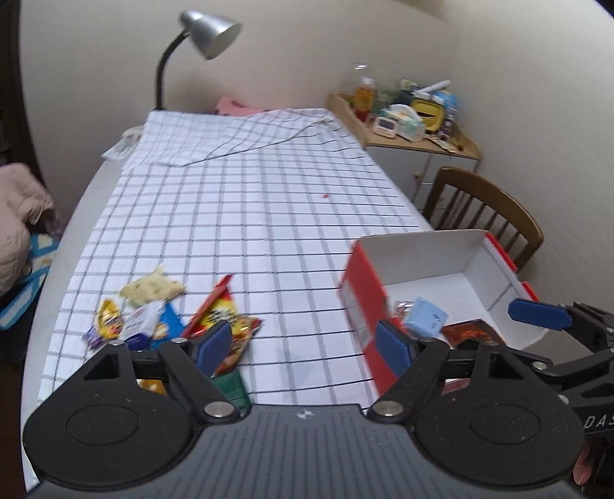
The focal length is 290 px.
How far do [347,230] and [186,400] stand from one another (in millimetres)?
513

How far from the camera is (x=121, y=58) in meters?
0.673

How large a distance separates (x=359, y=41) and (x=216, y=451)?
1228 millimetres

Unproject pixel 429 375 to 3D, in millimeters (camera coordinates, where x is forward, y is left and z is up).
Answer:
(72, -36, -35)

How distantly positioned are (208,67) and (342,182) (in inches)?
26.37

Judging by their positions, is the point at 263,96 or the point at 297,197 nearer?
the point at 297,197

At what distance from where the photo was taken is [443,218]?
98.5 centimetres

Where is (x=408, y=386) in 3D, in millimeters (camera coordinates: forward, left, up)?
(68, -28, -35)

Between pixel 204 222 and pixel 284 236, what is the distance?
6.04 inches

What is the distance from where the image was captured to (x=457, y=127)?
107.4 cm

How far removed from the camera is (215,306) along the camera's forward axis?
0.312m

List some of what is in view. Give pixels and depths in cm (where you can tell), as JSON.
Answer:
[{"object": "green packet", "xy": [228, 384], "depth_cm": 29.7}, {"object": "checked cloth", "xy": [246, 215], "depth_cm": 54.7}, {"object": "dark orange-brown packet", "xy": [466, 333]}, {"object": "red-and-yellow bag", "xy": [221, 309], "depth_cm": 31.2}, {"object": "red-and-white box", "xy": [495, 265], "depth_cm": 42.5}, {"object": "pale blue packet", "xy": [426, 318], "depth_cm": 40.0}]

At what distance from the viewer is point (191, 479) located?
0.037m

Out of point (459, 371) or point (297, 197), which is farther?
point (297, 197)

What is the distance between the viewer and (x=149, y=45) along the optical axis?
68.2 centimetres

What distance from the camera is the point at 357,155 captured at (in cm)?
80.3

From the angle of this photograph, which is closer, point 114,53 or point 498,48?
point 114,53

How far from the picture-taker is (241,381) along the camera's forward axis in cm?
30.2
